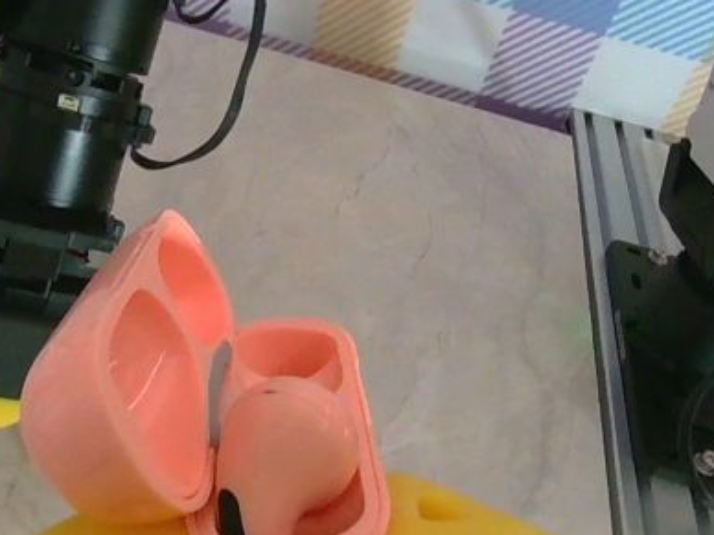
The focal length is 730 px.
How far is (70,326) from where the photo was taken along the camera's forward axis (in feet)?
0.23

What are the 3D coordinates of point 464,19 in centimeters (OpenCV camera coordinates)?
(10.0, -23.4, 68.5)

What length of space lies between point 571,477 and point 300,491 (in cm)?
35.2

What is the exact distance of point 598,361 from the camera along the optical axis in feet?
1.53

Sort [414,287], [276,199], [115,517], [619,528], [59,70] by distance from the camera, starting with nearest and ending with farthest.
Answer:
[115,517] → [59,70] → [619,528] → [414,287] → [276,199]

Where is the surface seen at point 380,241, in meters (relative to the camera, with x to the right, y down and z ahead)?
(0.015, -0.018, 0.500)

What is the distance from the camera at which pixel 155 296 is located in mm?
83

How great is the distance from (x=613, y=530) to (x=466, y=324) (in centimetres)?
14.0

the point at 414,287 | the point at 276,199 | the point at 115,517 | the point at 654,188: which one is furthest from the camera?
the point at 654,188

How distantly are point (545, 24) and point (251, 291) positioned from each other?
414 millimetres

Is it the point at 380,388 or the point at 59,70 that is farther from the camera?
the point at 380,388

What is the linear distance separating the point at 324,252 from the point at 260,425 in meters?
0.41

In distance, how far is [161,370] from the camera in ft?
0.27

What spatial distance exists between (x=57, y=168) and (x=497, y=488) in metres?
0.26

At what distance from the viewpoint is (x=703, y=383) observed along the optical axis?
0.44 metres

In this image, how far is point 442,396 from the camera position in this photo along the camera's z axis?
411 millimetres

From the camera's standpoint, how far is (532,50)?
693 mm

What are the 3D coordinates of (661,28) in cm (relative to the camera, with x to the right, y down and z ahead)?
(27.1, -21.4, 66.5)

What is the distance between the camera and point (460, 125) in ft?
2.12

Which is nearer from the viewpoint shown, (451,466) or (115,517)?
(115,517)

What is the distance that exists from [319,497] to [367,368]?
1.119ft

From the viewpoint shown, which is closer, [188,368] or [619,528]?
[188,368]

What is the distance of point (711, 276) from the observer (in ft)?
1.30
